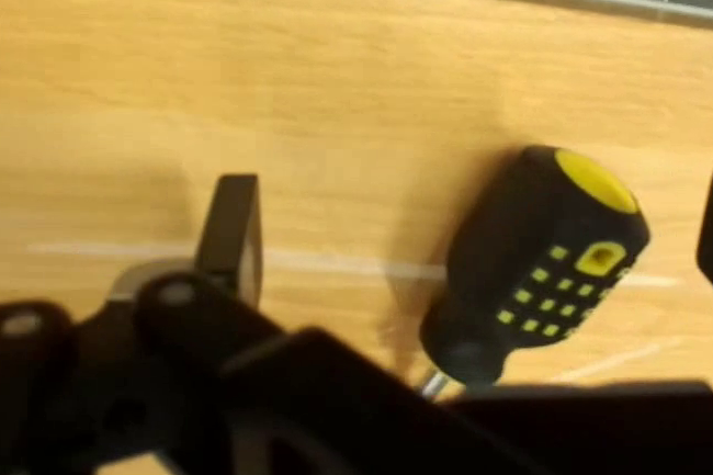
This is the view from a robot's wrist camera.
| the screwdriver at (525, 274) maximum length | 7 centimeters |
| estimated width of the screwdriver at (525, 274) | 4 centimeters |
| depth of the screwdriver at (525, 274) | 19 centimeters |
